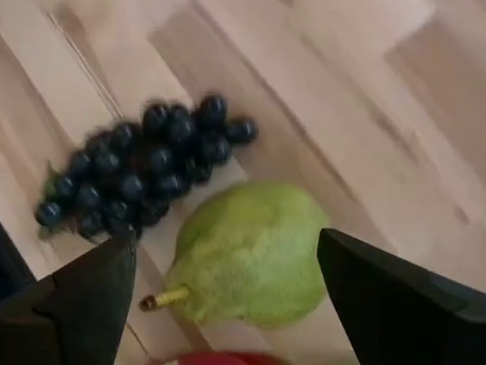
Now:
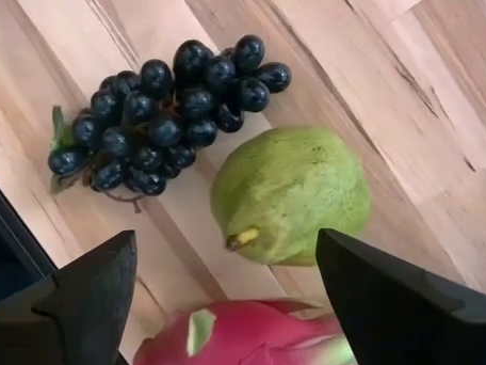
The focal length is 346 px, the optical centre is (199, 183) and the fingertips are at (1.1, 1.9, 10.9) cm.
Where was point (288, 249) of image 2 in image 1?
[222, 312]
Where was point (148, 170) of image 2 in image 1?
[123, 220]
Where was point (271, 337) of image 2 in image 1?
out of view
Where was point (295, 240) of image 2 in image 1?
[234, 304]
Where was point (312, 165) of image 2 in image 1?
[267, 227]
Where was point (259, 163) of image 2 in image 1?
[215, 220]
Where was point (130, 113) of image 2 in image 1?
[101, 170]
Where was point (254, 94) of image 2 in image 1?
[214, 150]
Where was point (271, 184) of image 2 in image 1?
[218, 244]
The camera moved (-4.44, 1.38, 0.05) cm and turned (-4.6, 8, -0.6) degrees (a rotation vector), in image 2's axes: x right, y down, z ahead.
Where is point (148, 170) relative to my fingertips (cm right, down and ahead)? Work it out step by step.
In image 1: (123, 220)
Lens distortion: small
With the camera's turn undone = (123, 220) rotated by (4.6, -8, 0.6) degrees = (71, 192)
Parallax in x = 71 - 148 = -77 px
Pixels from centre = 71 - 199 = -128 px
Depth = (focal length * move right - pixels from centre * move ahead) / parallax = (346 * (-4.44) - (-128) * 0.05) / (-77) = (-1536.24 - (-6.4)) / (-77) = -1529.84 / (-77) = 19.9 cm
Right of the camera = (x - centre x) * depth / focal length = (148 - 199) * 19.9 / 346 = -2.9 cm
Down from the camera = (y - centre y) * depth / focal length = (170 - 183) * 19.9 / 346 = -0.7 cm
From the fingertips = (right, down, depth) - fingertips = (-2.9, -0.7, 19.9) - (1.1, 1.9, 10.9) = (-4.0, -2.6, 9.0) cm
Between the fingers? no
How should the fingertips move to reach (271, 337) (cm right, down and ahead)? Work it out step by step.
In image 1: out of view, so can't triangulate
Estimated depth: about 17.4 cm
Right of the camera = (x - centre x) * depth / focal length = (271 - 199) * 17.4 / 346 = 3.6 cm
Down from the camera = (y - centre y) * depth / focal length = (337 - 183) * 17.4 / 346 = 7.7 cm
From the fingertips = (right, down, depth) - fingertips = (3.6, 7.7, 17.4) - (1.1, 1.9, 10.9) = (2.5, 5.8, 6.5) cm
Between the fingers? no
